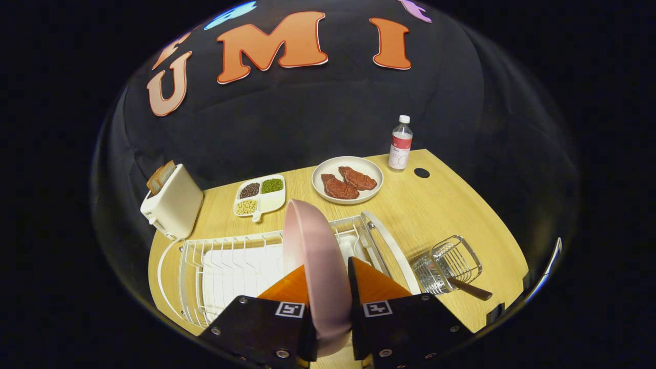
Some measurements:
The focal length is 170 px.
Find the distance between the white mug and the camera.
I don't see any white mug in this image.
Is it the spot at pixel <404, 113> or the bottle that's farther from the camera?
The spot at pixel <404, 113> is the more distant one.
